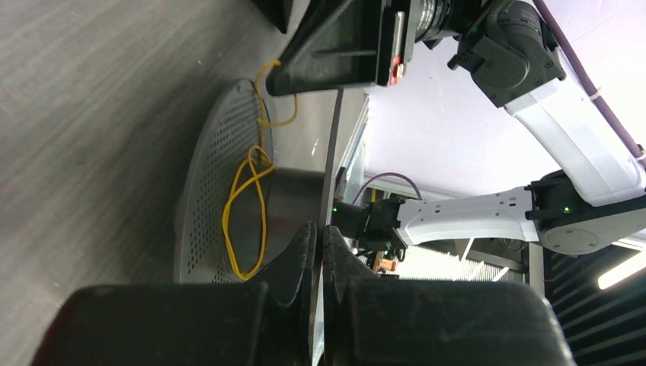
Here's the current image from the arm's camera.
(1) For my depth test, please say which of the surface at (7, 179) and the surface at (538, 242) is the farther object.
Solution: the surface at (538, 242)
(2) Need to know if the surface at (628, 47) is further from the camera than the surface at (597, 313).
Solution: no
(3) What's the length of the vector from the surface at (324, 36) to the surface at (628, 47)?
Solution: 59.3 centimetres
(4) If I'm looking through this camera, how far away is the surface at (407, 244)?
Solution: 55.2 centimetres
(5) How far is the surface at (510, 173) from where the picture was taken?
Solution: 80.6 centimetres
